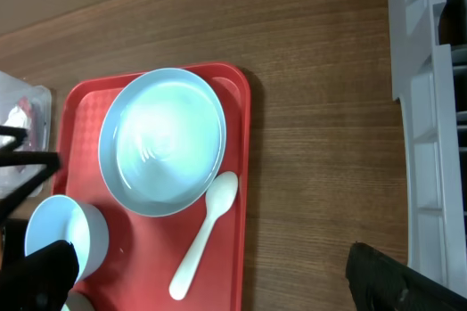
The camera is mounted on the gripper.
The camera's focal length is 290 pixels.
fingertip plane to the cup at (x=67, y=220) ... 26.1 centimetres
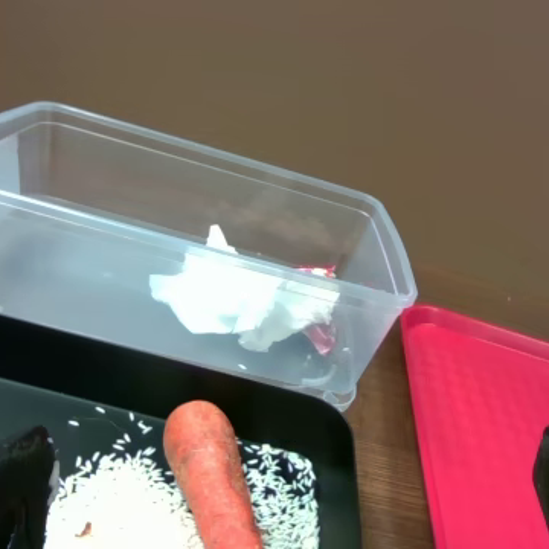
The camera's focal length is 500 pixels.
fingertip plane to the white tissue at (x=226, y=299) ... 21.2 centimetres
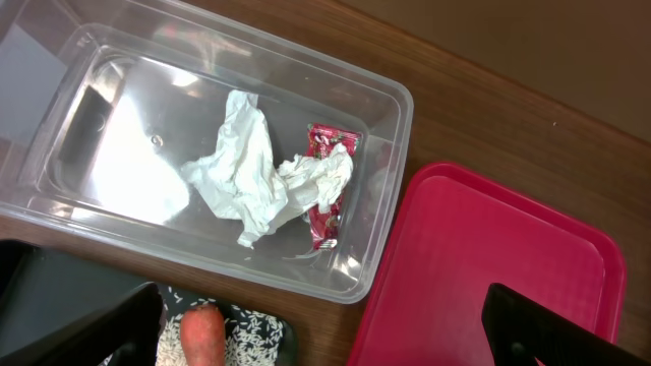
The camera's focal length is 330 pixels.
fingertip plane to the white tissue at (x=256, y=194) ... 19.7 centimetres
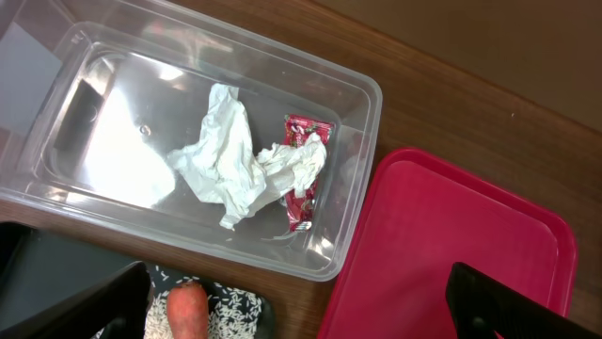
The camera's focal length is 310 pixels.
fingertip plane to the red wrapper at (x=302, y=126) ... 26.2 centimetres
